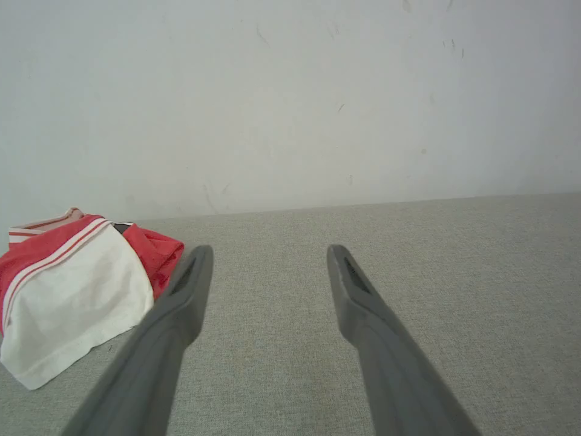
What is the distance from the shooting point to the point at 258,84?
0.445 m

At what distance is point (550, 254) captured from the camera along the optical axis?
33.1 cm

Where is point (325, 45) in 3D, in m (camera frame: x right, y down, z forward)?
(0.050, -0.248, 0.422)

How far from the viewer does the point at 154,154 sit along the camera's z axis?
49.5 cm

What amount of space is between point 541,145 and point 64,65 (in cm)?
80.3

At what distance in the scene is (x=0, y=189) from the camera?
0.506m

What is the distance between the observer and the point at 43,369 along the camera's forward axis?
0.758 feet

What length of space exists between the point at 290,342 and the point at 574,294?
26.9 cm

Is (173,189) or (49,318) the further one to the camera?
(173,189)

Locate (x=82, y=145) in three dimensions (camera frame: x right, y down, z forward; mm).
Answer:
(-344, -119, 474)

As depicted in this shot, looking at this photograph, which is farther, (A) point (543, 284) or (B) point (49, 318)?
(A) point (543, 284)

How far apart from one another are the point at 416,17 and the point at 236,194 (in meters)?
0.392

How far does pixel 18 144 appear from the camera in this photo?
46.2cm

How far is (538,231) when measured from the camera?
0.373 m

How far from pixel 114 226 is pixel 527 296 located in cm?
41.9

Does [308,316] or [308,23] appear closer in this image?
[308,316]

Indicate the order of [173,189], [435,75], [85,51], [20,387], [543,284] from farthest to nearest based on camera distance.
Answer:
[173,189], [435,75], [85,51], [543,284], [20,387]

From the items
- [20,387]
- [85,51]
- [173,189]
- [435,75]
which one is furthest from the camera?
[173,189]

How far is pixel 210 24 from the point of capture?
1.292 ft

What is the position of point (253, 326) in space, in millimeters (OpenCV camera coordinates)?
(-33, 94, 261)

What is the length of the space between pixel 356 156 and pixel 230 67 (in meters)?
0.252

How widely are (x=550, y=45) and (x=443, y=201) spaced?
0.298 meters

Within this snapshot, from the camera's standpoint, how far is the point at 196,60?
0.418m
